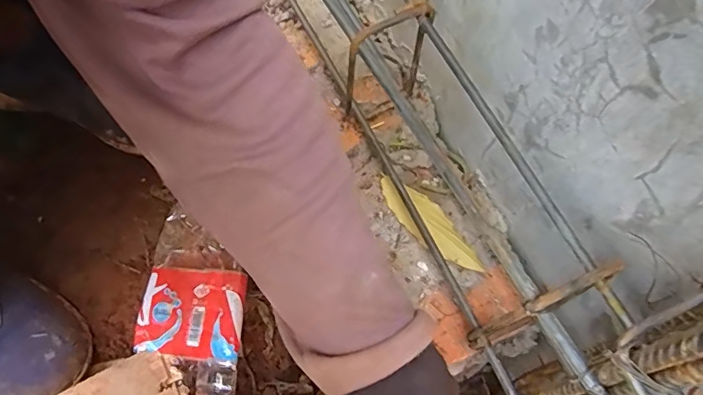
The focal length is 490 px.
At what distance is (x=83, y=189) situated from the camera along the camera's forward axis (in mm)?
504

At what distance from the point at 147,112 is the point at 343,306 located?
5.67 inches

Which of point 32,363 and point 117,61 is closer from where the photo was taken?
point 117,61

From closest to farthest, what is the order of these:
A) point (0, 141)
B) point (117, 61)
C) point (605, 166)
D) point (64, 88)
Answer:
1. point (117, 61)
2. point (605, 166)
3. point (64, 88)
4. point (0, 141)

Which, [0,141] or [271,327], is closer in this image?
[271,327]

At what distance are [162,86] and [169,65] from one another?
0.011m

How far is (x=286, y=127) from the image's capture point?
0.821 ft

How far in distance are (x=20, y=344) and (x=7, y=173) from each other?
196 millimetres

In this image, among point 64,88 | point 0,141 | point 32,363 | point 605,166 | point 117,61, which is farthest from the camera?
point 0,141

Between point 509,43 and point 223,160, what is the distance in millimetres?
211

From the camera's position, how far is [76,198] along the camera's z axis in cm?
49.7

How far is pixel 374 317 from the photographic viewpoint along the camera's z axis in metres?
0.266

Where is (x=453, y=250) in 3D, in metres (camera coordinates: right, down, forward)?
(0.084, 0.045, 0.412)

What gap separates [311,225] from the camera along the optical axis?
256mm

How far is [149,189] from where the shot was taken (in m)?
0.509

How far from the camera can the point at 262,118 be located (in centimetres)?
24.9

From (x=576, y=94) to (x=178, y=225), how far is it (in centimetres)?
32.9

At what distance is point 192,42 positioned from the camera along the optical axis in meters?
0.235

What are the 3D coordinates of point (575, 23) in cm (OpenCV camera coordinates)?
(12.3, -9.6, 28.4)

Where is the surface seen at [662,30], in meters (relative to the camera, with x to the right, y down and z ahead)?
(0.143, -0.077, 0.239)

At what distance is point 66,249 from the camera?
0.463 meters

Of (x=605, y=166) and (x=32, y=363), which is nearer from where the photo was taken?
(x=605, y=166)

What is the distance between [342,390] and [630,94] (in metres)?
0.221
